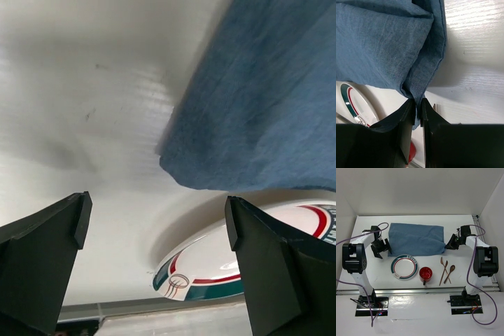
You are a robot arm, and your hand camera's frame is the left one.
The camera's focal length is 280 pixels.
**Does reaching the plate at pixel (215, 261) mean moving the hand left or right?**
Right, that's it.

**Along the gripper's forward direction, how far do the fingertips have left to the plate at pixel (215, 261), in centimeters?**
That'd be 3.3 centimeters.

